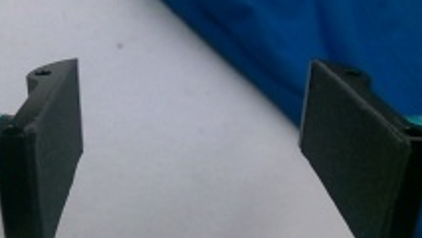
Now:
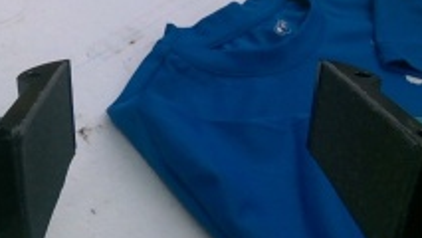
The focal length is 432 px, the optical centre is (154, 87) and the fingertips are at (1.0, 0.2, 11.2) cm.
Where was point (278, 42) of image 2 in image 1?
out of view
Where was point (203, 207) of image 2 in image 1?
[234, 41]
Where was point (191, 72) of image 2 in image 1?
out of view
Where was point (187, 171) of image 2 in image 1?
[219, 6]
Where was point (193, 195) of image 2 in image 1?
[224, 31]
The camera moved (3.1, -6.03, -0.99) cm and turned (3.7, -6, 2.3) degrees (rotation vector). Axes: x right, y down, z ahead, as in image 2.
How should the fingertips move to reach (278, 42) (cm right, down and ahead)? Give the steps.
Match in image 1: out of view, so can't triangulate
Depth by eye ≈ 27.1 cm
Right of the camera = (x - centre x) · depth / focal length = (278 - 154) · 27.1 / 432 = 7.8 cm
Down from the camera = (y - centre y) · depth / focal length = (42 - 87) · 27.1 / 432 = -2.8 cm
From the fingertips = (right, down, depth) - fingertips = (7.8, -2.8, 27.1) - (1.0, 0.2, 11.2) = (6.8, -3.0, 15.9) cm
Would the fingertips close on that exact spot? no
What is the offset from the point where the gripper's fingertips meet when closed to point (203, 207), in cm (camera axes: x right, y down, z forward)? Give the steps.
Match in image 1: (234, 41)
Lens distortion: small
Corrected for the turn = (234, 41) rotated by (-3.7, 6, -2.3) degrees = (280, 64)
Disparity in y = 64 - 207 = -143 px
Pixels from centre = 64 - 87 = -23 px
Depth = (focal length · move down - pixels from centre · move ahead) / disparity = (432 · (-6.03) - (-23) · (-0.99)) / (-143) = (-2604.96 - 22.77) / (-143) = -2627.73 / (-143) = 18.4 cm
Right of the camera = (x - centre x) · depth / focal length = (203 - 154) · 18.4 / 432 = 2.1 cm
Down from the camera = (y - centre y) · depth / focal length = (207 - 87) · 18.4 / 432 = 5.1 cm
From the fingertips = (right, down, depth) - fingertips = (2.1, 5.1, 18.4) - (1.0, 0.2, 11.2) = (1.1, 4.9, 7.2) cm
Would the fingertips close on that exact spot? no
